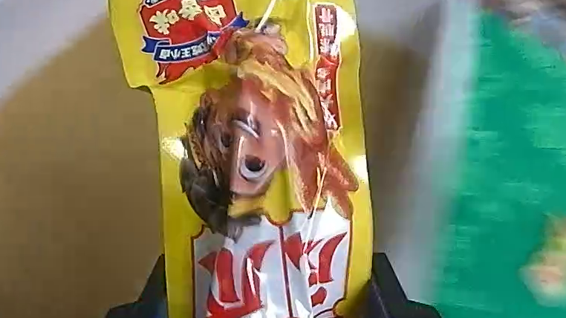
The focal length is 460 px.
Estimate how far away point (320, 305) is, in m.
0.096
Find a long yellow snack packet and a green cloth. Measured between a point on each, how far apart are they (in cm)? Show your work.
Long yellow snack packet: pixel (242, 47), depth ≈ 10.3 cm
Green cloth: pixel (535, 151), depth ≈ 46.2 cm
Gap across the image ≈ 30.9 cm
Depth gap = 46.2 − 10.3 = 35.9 cm
Straight-line distance = √(gap across the image² + depth gap²) = √(30.9² + 35.9²) = 47.4 cm
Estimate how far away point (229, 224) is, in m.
0.092
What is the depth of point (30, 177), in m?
0.284
